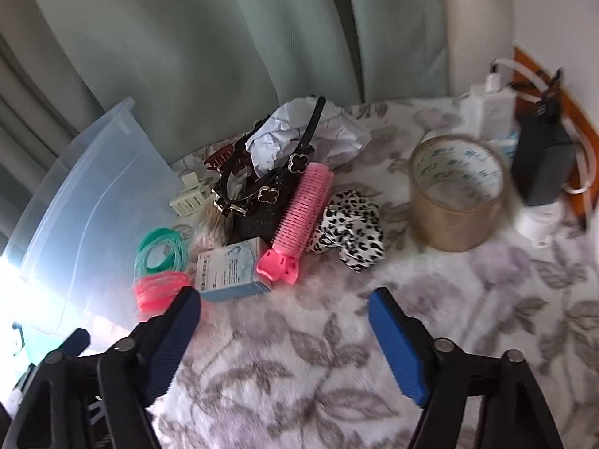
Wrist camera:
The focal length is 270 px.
Which appears later when sweeping across the photo from right to left, the black purse or the tape roll?
Answer: the black purse
In image coordinates where x increases rightward, what sign, positive or negative, does the horizontal displacement from the tape roll to the leopard scrunchie have?
Answer: negative
